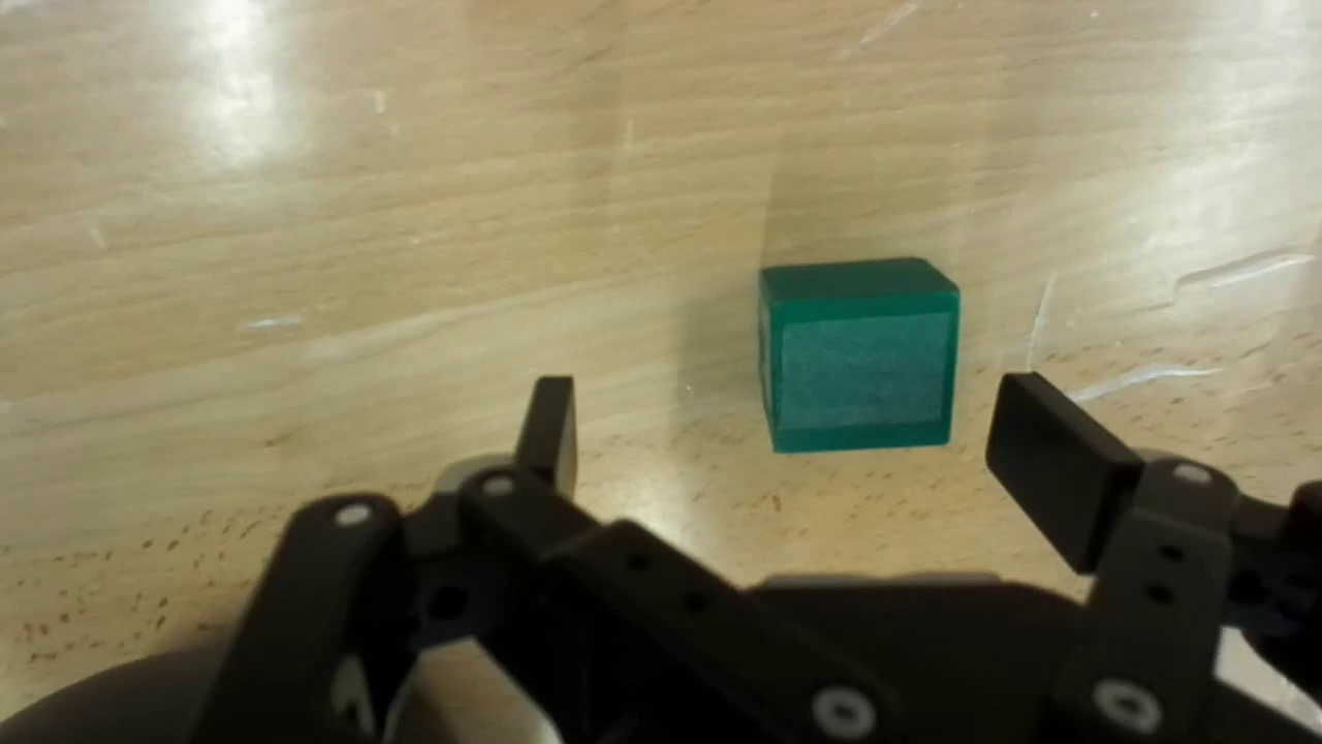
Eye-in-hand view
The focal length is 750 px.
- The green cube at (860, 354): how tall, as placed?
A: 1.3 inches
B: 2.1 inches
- A: 1.3 inches
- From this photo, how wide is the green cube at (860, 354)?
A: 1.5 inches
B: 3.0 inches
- A: 1.5 inches
